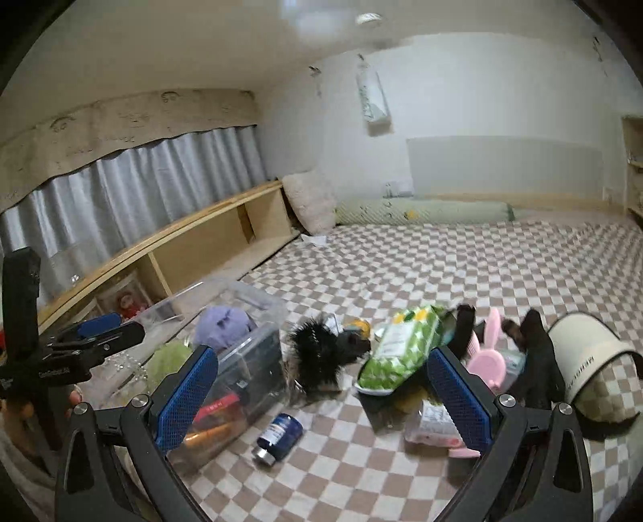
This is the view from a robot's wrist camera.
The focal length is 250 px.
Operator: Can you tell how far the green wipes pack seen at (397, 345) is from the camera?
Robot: 15.3 inches.
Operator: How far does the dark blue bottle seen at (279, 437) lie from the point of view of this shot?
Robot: 12.7 inches.
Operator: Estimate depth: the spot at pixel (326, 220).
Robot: 46.7 inches.
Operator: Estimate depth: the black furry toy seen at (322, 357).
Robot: 18.0 inches.
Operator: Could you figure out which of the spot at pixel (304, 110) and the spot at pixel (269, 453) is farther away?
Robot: The spot at pixel (304, 110).
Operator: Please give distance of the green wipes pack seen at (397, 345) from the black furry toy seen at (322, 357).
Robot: 5.9 inches.
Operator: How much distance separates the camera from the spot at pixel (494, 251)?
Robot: 28.8 inches.
